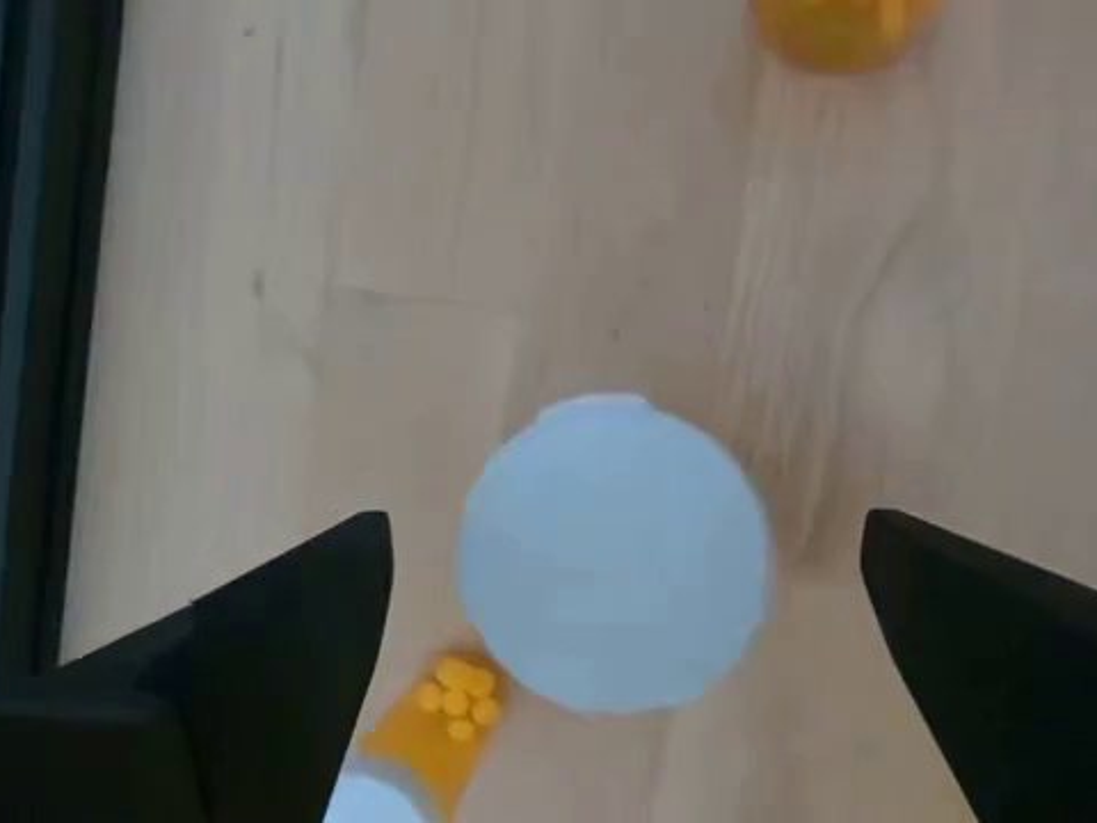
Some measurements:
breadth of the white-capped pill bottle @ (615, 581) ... 44 millimeters
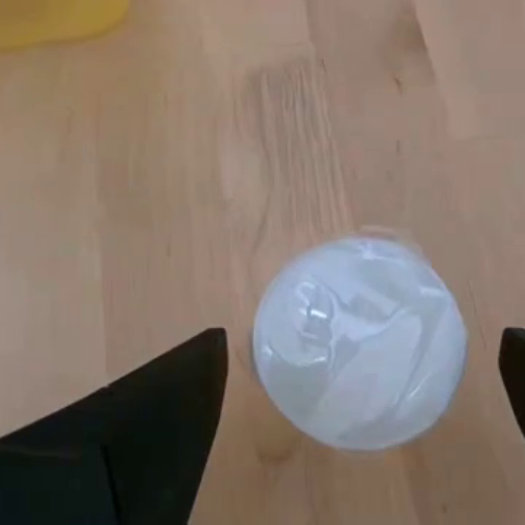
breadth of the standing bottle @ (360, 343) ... 44 millimeters
